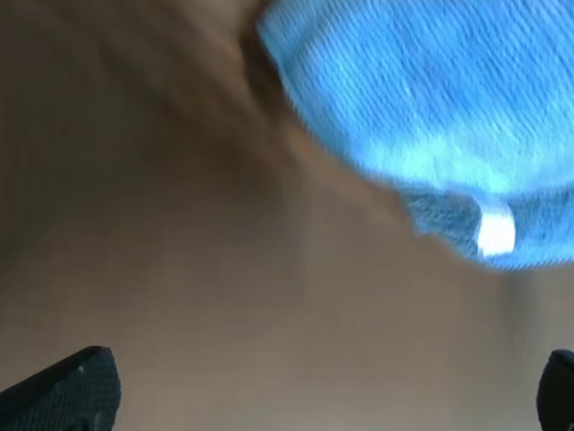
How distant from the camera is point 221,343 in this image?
0.628 feet

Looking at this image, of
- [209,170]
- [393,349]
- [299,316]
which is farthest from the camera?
[393,349]

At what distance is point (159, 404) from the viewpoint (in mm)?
171

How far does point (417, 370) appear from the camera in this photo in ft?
1.008

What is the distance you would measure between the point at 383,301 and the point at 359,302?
2.5 cm

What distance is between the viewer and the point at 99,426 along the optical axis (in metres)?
0.094

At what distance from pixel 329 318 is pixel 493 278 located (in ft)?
0.795

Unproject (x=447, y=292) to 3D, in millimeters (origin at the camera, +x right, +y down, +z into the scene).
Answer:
(122, 59, 342)

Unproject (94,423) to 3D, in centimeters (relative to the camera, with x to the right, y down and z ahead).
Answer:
(-3.7, 4.0, 9.1)

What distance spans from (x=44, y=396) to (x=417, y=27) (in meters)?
0.133

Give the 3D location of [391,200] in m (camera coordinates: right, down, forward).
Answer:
(0.067, -0.009, 0.289)

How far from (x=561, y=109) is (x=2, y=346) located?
7.18 inches

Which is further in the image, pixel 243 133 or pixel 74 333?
pixel 243 133

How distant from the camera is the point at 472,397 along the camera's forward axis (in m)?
0.374

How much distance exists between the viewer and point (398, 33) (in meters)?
0.140

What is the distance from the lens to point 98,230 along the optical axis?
15.7 centimetres

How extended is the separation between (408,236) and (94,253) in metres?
0.206

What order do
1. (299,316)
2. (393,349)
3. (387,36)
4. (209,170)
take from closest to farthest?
1. (387,36)
2. (209,170)
3. (299,316)
4. (393,349)

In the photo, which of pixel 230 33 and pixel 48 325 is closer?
pixel 48 325

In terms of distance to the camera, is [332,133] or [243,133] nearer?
[332,133]

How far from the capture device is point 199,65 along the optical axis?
0.610 feet

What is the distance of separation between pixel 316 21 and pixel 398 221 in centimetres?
17.3

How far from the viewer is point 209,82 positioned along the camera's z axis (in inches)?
7.44
